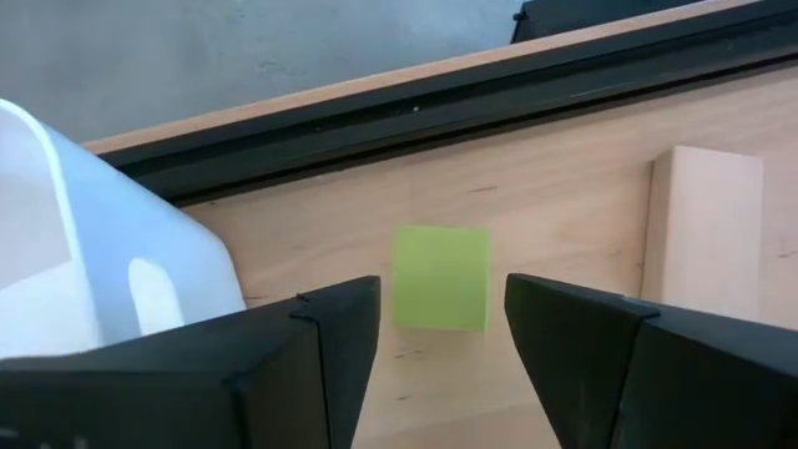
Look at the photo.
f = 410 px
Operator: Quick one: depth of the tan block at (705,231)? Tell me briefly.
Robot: Looks like 5.4 inches.
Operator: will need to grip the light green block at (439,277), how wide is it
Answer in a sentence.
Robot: I'd say 1.1 inches.
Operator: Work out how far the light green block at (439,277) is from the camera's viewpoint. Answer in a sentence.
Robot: That's 4.6 inches.
